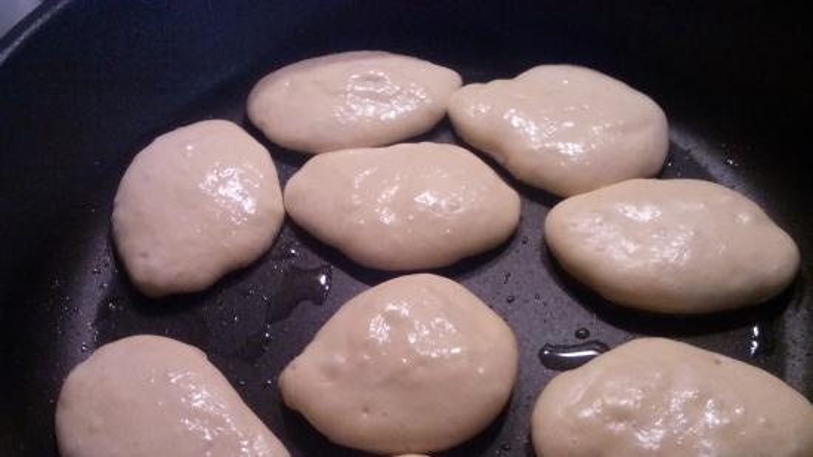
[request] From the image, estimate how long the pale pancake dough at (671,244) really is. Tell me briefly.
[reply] 92 mm, roughly.
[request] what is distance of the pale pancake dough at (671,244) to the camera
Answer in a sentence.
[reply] I'd say 414 mm.
